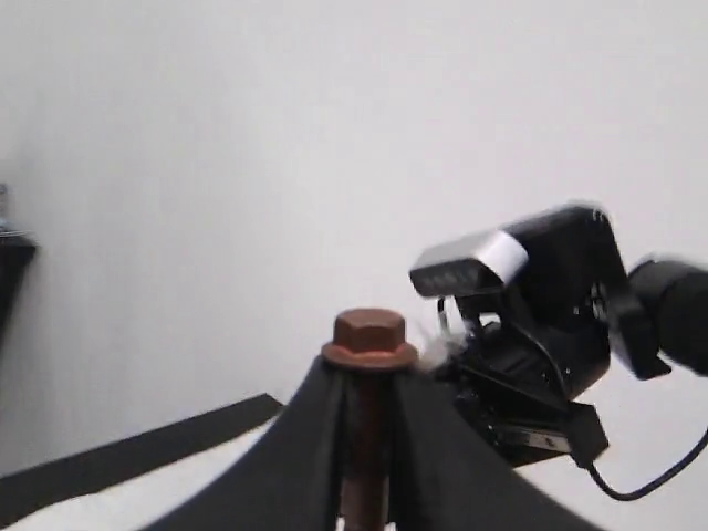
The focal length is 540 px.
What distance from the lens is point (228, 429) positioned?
2.521 feet

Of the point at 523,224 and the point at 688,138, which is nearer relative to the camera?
the point at 523,224

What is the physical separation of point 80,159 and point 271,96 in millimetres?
540

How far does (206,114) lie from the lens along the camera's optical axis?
1.00m

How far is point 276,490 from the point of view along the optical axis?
68 mm

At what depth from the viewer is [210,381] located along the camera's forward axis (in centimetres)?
103.2

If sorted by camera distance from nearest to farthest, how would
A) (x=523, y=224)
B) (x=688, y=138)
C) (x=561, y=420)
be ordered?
(x=561, y=420) < (x=523, y=224) < (x=688, y=138)

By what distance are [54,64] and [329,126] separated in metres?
0.76

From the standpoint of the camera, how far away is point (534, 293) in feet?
1.03

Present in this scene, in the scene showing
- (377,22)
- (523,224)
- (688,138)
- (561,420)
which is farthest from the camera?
(377,22)

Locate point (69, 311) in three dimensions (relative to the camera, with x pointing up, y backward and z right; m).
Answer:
(-0.158, -1.244, -0.645)

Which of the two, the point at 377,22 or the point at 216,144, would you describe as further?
the point at 216,144

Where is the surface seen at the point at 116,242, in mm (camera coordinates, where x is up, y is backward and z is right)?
(-2, -1148, -497)

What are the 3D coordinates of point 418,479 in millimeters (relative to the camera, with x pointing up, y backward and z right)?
(-33, -75, 9)

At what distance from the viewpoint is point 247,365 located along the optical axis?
38.60 inches

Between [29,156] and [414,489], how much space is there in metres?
1.44

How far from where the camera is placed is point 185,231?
1.04 meters

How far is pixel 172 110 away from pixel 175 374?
51.4cm

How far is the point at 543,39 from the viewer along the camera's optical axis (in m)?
0.62

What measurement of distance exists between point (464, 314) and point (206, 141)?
0.79 m

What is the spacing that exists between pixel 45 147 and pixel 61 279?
0.984 ft

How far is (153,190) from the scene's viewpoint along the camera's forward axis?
3.548 feet
